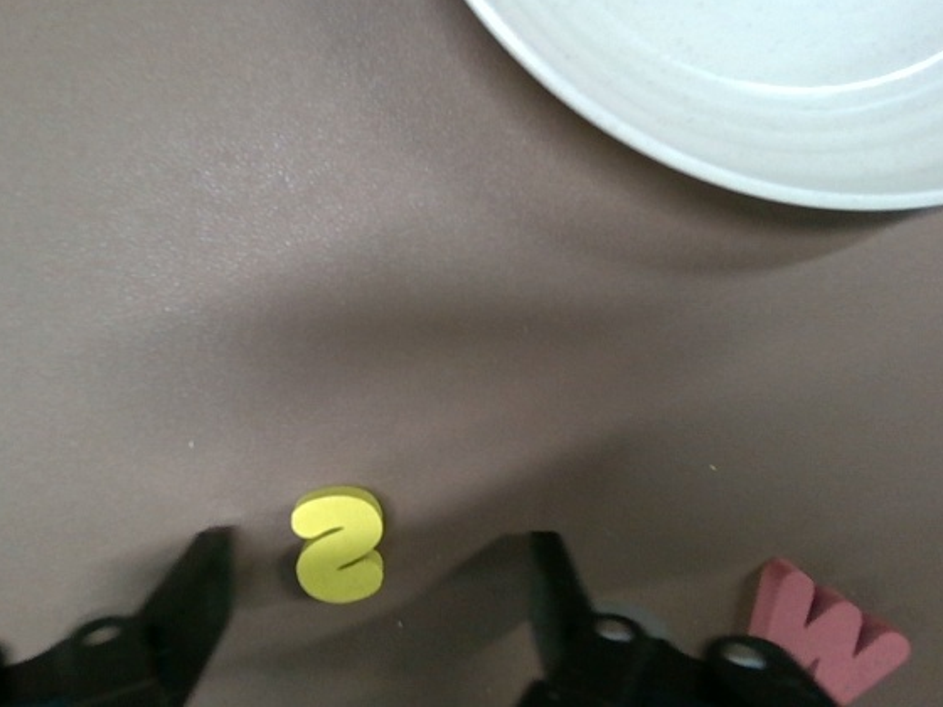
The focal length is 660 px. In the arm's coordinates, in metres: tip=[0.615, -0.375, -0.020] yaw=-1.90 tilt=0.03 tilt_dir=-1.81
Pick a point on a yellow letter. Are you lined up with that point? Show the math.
Yellow letter: pixel (340, 520)
Going straight down, the gripper lands at: (378, 557)
Offset right in the image ≈ -0.007 m
Offset up in the image ≈ 0.018 m
Image right, in the arm's axes = (cos(yaw), sin(yaw)) = (cos(-1.90), sin(-1.90)) = (-0.323, -0.946)
Image up, in the arm's axes = (-sin(yaw), cos(yaw)) = (0.946, -0.323)
Move = offset right × image right + offset up × image up = -0.007 × (-0.323, -0.946) + 0.018 × (0.946, -0.323) = (0.019, 0.001) m
New position = tip + move = (0.615, -0.375) + (0.019, 0.001) = (0.634, -0.374) m
Length of the move = √(0.019² + 0.001²) = 0.019 m
Lined up (within 0.02 m)? 0.019 < 0.02, so yes
